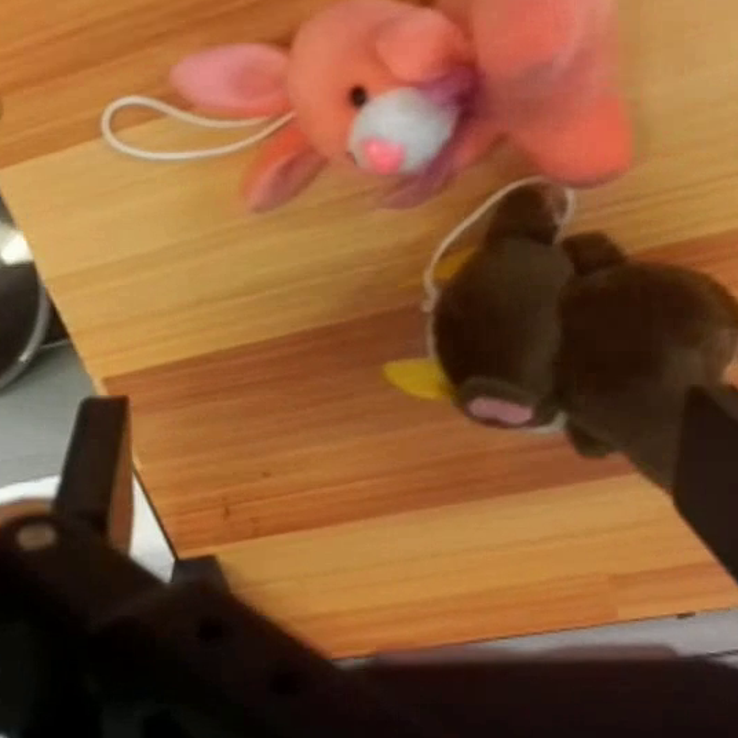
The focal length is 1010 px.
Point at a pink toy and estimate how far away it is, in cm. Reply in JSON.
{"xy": [405, 81], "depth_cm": 17.9}
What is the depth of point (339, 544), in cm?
27.6
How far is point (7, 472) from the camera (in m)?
0.29
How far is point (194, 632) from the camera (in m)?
0.09
